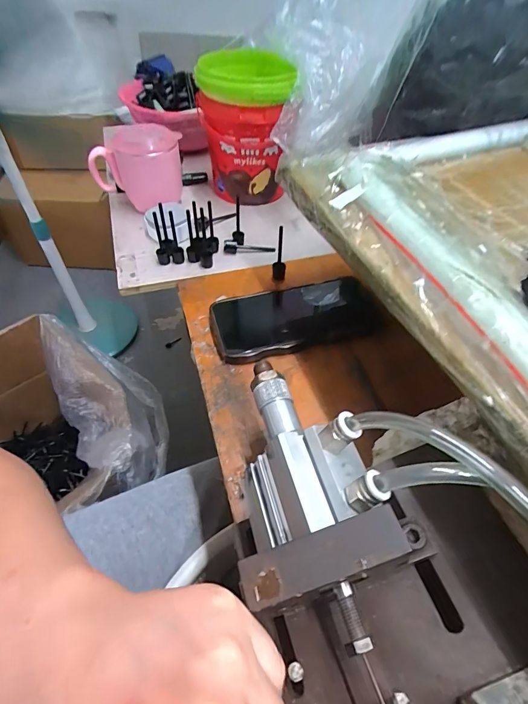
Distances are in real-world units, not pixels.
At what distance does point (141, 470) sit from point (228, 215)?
406mm

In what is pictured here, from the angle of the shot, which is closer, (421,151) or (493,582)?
(493,582)

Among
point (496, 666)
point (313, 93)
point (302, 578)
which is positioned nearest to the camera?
point (302, 578)

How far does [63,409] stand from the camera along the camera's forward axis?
723mm

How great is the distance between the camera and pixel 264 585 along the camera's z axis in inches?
6.02

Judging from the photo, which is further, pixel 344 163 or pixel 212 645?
pixel 344 163

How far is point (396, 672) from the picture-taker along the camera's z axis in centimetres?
17.8

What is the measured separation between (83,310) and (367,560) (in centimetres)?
126.4

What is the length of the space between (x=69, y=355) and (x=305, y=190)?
579mm

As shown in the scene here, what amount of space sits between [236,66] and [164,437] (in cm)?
63.4

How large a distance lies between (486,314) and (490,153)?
234mm

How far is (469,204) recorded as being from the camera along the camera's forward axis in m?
0.28

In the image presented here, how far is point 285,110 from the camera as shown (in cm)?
41.9

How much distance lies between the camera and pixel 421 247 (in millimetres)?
217

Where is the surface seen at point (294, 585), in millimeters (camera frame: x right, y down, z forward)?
(12, 94, 150)

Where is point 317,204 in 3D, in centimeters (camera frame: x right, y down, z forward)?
(4.0, -10.9, 27.6)

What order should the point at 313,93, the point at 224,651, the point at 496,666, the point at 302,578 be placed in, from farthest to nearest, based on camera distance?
1. the point at 313,93
2. the point at 496,666
3. the point at 302,578
4. the point at 224,651

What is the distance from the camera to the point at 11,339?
2.366 ft

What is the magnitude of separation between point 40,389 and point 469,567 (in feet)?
2.87

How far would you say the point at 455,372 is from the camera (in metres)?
0.18

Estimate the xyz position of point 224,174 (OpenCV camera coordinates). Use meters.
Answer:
(-0.054, -0.240, 0.503)

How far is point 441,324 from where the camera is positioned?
0.19m

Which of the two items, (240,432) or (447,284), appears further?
(240,432)
